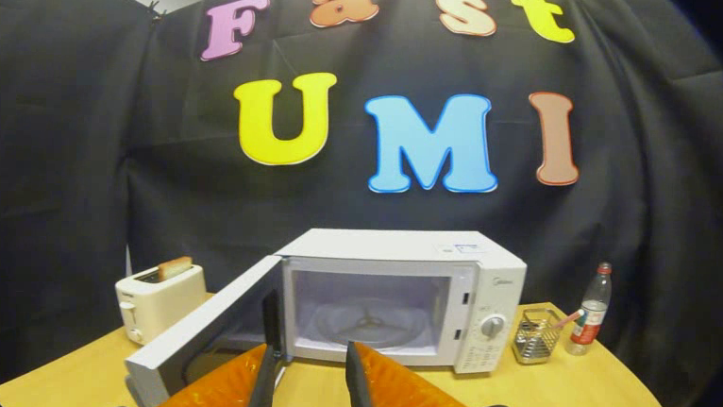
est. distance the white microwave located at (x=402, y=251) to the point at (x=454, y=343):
19.6 centimetres
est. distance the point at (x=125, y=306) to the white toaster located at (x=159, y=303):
7.4 centimetres
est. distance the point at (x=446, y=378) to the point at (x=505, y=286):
21.3 centimetres
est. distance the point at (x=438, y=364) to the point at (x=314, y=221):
54.0 centimetres
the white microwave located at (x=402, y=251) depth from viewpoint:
48.7 centimetres
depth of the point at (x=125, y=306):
43.4 centimetres
